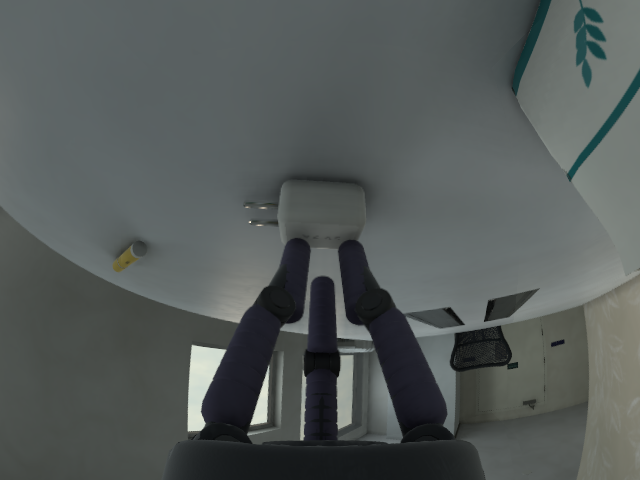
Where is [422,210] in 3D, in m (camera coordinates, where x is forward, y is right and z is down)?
(0.147, 0.063, -0.018)

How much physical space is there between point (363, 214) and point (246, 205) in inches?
2.29

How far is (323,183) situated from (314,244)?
0.114ft

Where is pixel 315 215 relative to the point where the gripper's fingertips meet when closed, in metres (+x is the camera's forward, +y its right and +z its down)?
(-0.013, -0.004, -0.029)

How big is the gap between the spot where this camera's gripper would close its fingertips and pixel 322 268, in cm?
12.2

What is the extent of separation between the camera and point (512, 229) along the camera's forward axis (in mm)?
161

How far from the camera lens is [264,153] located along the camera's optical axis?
0.357ft

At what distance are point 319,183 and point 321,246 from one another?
36 millimetres

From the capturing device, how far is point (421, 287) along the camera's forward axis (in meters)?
0.314

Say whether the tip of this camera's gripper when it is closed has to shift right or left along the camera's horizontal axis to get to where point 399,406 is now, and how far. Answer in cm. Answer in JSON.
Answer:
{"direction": "right", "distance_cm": 1.9}

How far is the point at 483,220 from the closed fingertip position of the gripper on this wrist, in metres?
0.120

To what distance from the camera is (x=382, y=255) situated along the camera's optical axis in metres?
0.215

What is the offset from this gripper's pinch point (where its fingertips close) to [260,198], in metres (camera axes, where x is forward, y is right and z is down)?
(0.013, -0.036, -0.041)

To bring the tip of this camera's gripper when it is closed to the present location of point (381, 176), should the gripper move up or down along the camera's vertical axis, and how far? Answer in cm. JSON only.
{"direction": "up", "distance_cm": 4.9}

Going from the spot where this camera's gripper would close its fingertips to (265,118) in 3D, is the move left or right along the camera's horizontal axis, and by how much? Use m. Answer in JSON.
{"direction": "left", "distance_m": 0.023}

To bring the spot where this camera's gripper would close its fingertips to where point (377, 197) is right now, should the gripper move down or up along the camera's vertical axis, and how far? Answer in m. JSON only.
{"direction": "up", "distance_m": 0.041}

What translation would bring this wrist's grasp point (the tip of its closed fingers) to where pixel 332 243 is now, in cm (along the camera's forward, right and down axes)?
(0.9, 0.5, -1.6)

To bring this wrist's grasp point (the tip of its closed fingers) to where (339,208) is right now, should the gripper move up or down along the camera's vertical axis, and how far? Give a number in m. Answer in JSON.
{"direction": "up", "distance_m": 0.032}

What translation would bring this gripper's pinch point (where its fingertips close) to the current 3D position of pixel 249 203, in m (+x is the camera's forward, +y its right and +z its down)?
(-0.005, -0.037, -0.036)

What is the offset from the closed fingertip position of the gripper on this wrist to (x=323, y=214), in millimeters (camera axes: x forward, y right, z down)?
(-13, 0, -29)
